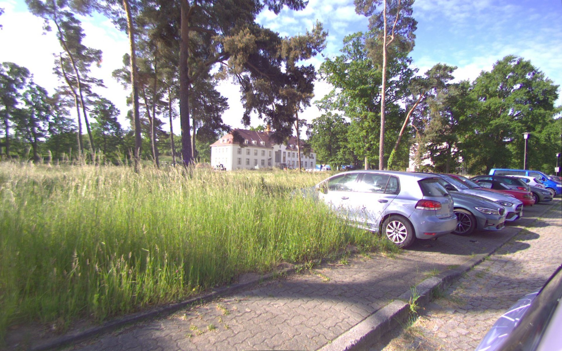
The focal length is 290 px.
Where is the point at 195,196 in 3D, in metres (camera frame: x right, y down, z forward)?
(-1.26, 0.36, 4.48)

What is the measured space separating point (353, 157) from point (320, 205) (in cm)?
7591

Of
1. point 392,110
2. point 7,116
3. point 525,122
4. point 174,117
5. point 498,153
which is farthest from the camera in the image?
point 7,116

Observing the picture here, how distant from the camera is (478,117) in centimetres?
5810

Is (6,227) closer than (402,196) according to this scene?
Yes

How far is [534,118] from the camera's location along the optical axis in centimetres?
6557

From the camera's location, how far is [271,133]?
1009cm

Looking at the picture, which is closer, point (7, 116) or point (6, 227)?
point (6, 227)

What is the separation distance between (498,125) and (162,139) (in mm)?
67970

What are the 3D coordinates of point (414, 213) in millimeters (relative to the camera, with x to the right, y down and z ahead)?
(2586, 742, 5480)

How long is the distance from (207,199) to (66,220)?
1.63 metres

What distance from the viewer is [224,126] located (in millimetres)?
12145

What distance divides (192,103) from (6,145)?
301 ft

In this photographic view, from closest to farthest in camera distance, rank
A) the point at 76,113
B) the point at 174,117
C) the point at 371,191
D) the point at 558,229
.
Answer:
1. the point at 371,191
2. the point at 558,229
3. the point at 76,113
4. the point at 174,117

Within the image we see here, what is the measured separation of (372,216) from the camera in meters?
5.98

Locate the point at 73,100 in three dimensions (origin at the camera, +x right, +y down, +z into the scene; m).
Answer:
(-31.58, -10.63, 44.98)

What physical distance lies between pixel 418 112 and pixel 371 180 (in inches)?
2061

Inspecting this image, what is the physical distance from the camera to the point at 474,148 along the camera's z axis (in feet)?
199

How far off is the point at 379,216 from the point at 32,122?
3900 inches

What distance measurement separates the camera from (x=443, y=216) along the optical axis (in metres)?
5.44

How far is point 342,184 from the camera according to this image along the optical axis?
20.3ft

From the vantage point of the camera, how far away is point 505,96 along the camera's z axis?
220 feet
